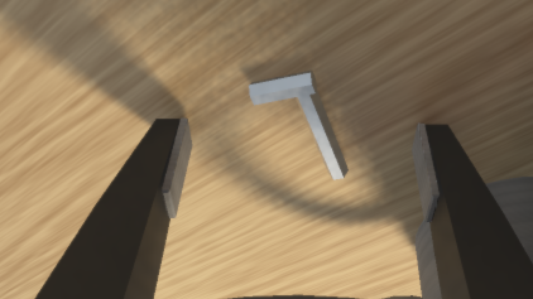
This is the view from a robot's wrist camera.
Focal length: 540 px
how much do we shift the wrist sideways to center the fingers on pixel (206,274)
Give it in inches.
Estimate: 1.6 inches to the left.

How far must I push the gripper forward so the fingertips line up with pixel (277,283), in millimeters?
About 5 millimeters, forward only.

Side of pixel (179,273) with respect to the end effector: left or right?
Left!

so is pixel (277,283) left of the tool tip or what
yes

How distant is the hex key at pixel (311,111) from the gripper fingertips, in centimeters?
The hex key at pixel (311,111) is 1.3 centimeters away.

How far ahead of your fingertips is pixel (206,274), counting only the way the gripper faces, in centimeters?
Still 0.6 centimeters.

